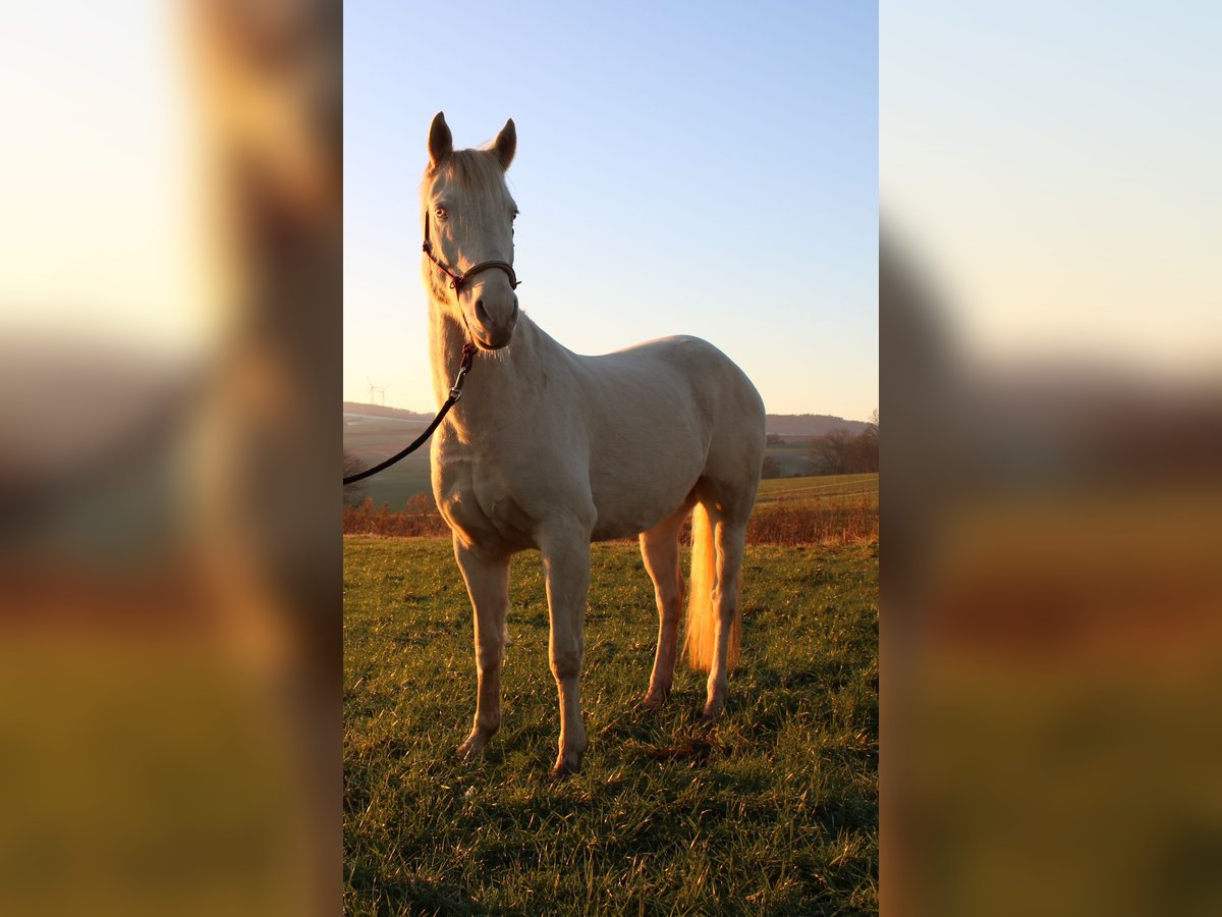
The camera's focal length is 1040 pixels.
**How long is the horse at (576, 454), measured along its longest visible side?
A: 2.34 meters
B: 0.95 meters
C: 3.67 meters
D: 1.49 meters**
A

